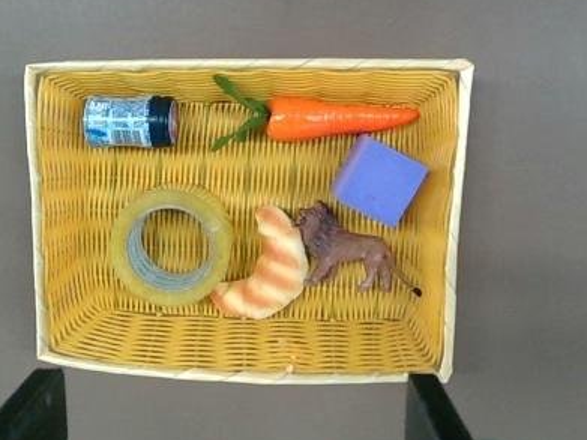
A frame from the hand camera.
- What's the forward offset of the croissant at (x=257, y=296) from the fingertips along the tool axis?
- 38.4 cm
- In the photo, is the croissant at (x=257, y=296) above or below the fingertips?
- above
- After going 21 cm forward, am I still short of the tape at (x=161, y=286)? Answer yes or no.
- yes
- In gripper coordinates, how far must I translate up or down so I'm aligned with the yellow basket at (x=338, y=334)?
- down by 14.3 cm
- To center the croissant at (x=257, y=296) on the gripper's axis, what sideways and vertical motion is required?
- left by 0.7 cm; down by 10.2 cm
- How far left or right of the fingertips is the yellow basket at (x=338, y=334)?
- right by 7.2 cm
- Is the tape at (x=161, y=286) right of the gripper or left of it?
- left
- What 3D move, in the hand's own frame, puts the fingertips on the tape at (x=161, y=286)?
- left by 9.8 cm; down by 9.0 cm; forward by 38.2 cm
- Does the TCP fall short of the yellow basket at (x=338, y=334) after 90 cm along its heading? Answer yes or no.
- no
